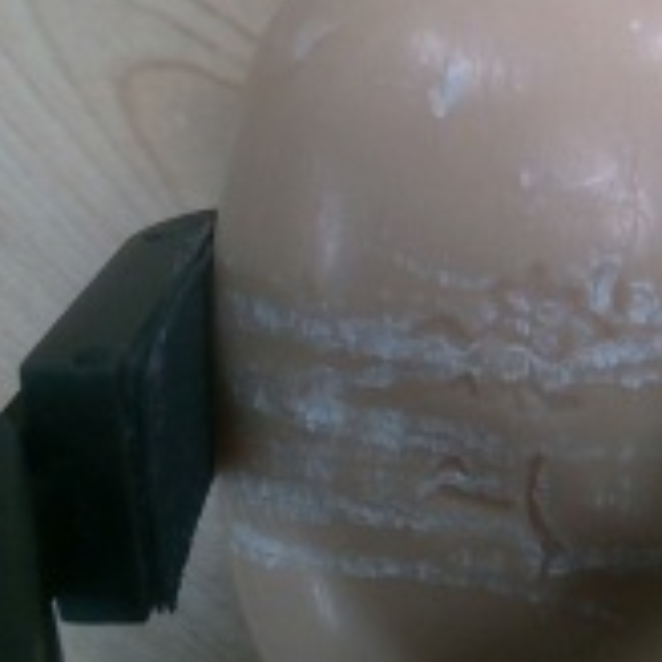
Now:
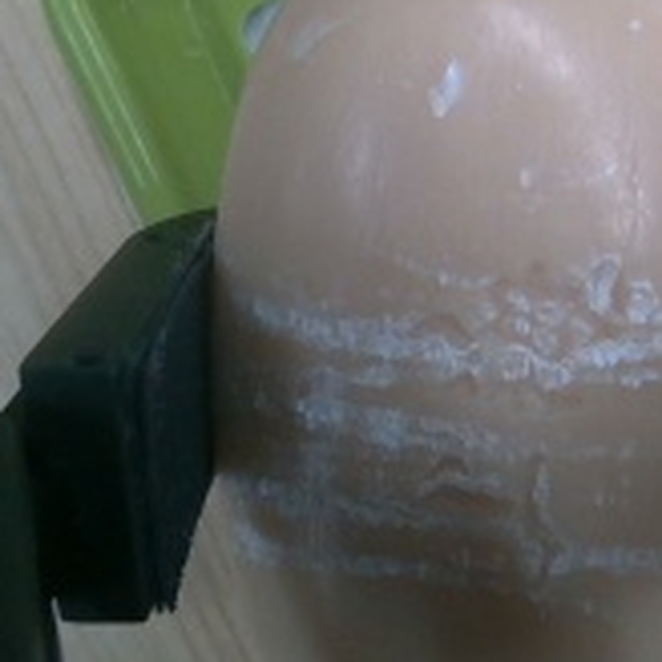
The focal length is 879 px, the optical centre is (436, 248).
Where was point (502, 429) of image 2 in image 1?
moved
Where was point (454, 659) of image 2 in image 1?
moved
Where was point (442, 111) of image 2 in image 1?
moved
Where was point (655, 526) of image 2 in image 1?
moved
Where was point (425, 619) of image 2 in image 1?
moved
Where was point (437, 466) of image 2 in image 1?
moved
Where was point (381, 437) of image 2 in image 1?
moved
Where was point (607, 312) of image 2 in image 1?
moved
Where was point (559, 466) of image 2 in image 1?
moved
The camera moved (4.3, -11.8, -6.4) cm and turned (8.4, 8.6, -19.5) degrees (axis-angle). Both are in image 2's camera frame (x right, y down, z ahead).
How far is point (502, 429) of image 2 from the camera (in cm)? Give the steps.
Match in image 1: it moved, so can't triangulate
Estimated depth ≈ 7.0 cm
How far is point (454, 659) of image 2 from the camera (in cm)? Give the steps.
Match in image 1: it moved, so can't triangulate
Estimated depth ≈ 7.5 cm
